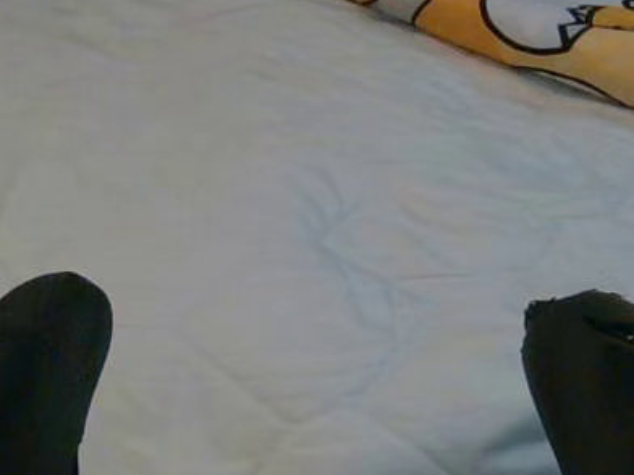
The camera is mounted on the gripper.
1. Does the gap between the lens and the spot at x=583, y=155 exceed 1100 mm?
No
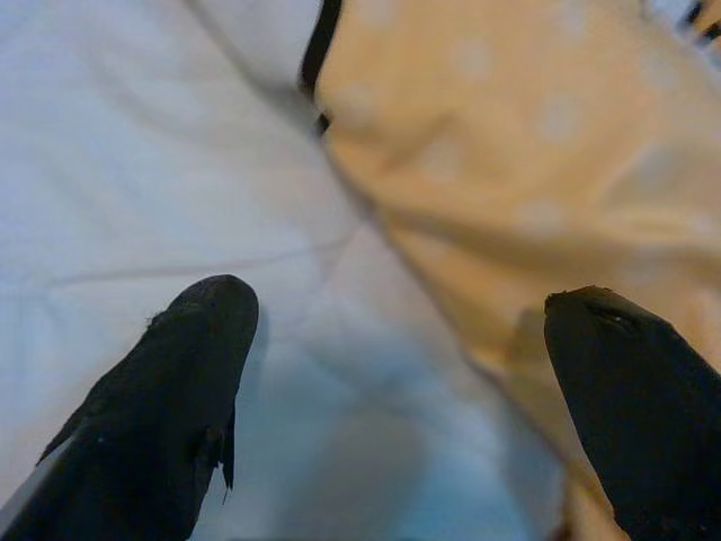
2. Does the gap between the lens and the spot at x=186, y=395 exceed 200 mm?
No
